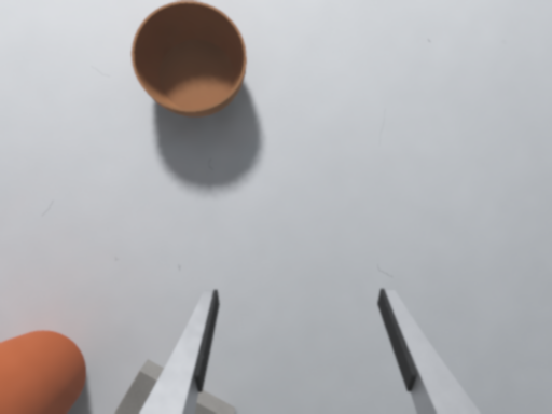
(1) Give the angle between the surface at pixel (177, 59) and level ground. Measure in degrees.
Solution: 0
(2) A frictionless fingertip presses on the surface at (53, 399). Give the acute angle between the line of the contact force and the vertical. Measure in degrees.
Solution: 87
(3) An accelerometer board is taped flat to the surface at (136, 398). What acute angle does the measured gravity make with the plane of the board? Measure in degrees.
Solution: 90
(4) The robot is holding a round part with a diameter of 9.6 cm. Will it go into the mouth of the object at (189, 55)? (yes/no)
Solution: No.
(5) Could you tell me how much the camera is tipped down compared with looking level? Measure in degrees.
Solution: 85
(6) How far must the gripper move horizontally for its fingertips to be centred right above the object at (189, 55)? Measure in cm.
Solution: 11.7
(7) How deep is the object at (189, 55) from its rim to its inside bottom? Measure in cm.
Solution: 2.1
